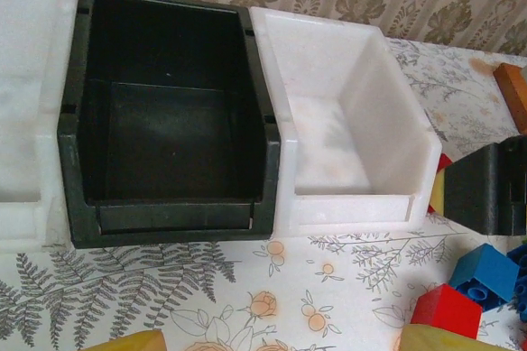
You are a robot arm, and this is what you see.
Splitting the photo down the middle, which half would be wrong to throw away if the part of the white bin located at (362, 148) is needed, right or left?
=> right
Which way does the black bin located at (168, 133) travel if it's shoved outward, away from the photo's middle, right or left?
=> left
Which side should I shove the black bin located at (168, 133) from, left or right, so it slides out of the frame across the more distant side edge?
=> left
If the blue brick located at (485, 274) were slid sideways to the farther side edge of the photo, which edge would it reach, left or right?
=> left
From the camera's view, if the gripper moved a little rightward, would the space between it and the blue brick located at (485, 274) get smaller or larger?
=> smaller
